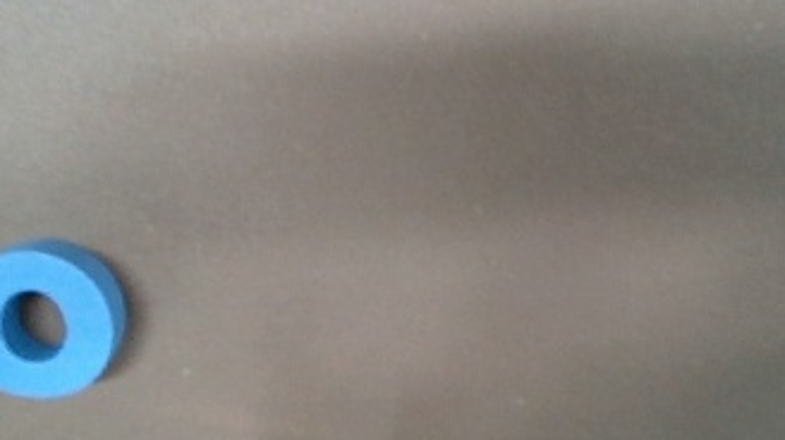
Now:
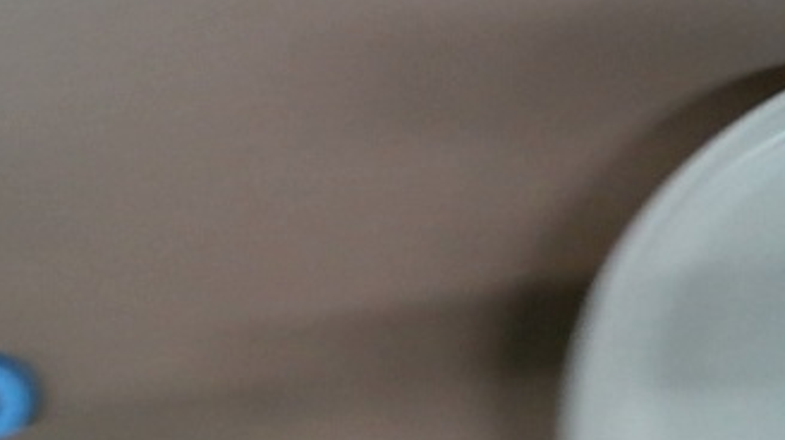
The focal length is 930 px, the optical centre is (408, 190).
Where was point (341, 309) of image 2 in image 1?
[694, 181]
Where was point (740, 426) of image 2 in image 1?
out of view
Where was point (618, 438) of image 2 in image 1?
out of view
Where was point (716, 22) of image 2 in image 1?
out of view
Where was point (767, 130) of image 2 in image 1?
out of view
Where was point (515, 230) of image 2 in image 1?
out of view
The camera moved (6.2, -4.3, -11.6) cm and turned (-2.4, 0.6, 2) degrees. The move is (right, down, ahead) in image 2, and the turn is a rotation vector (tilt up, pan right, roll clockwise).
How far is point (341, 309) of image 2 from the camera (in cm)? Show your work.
In image 1: (694, 181)
Lens distortion: small
Corrected for the turn = (694, 181) rotated by (2.4, -0.6, -2) degrees = (683, 132)
Disparity in x = 683 − 341 = 342 px
Pixels from centre = 683 − 408 = 275 px
Depth = (focal length × move right − pixels from centre × move ahead) ÷ disparity = (930 × 6.2 − 275 × (-11.6)) ÷ 342 = (5766 − (-3190)) ÷ 342 = 8956 ÷ 342 = 26.2 cm
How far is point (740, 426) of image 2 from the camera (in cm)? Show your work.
In image 1: out of view, so can't triangulate
Depth ≈ 26.8 cm
